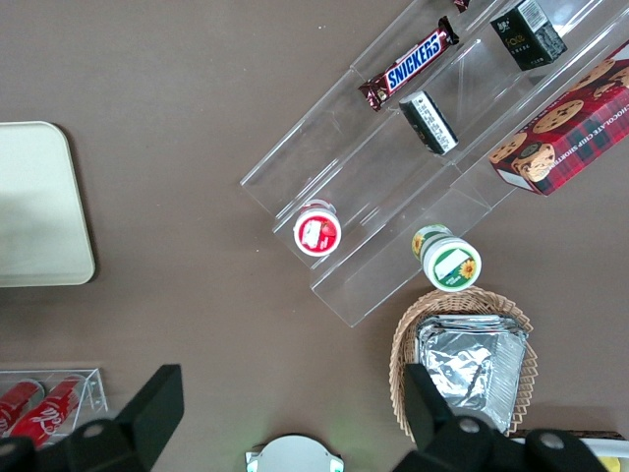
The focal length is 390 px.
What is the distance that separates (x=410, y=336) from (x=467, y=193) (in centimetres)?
27.7

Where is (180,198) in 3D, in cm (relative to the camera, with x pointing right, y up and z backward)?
(-21.4, 5.3, -59.6)

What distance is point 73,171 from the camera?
578mm

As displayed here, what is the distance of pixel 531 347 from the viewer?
65.9 cm

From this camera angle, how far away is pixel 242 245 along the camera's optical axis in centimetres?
61.5

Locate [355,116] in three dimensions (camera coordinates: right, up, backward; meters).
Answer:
(0.050, 0.168, -0.560)

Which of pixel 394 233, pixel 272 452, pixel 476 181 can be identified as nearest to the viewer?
pixel 476 181

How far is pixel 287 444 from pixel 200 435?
160 millimetres

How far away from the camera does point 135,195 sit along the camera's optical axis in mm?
594

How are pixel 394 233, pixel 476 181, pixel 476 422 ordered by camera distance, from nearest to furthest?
pixel 476 422 < pixel 476 181 < pixel 394 233

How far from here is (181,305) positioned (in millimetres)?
646

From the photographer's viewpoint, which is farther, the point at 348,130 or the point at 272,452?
the point at 272,452

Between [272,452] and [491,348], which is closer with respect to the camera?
[491,348]

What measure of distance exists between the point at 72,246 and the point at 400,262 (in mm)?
503

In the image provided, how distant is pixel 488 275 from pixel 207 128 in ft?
1.602

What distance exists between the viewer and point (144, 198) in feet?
1.955

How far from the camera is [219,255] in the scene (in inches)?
24.38

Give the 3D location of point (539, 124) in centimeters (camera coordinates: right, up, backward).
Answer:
(21.4, 10.7, -38.5)

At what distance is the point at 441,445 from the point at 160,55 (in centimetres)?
58.8

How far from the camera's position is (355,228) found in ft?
1.971

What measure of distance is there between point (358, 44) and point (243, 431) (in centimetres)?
67.3

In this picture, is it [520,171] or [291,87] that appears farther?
[291,87]

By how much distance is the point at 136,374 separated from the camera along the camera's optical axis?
2.256 ft
